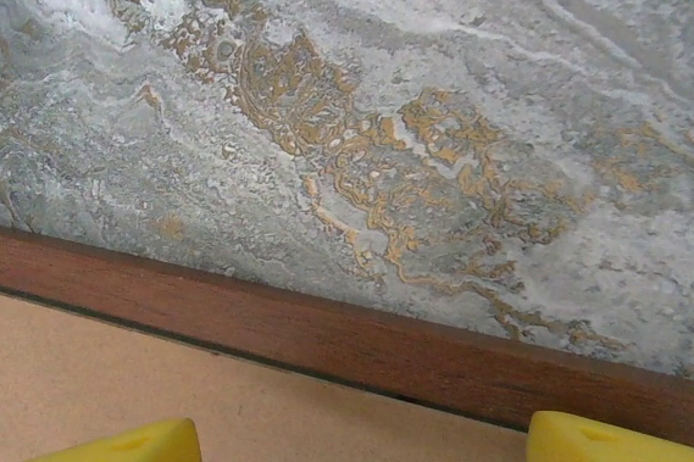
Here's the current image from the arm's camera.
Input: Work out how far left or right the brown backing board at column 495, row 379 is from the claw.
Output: Right 0.03 m.
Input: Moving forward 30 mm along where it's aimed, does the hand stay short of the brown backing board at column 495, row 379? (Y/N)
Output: N.
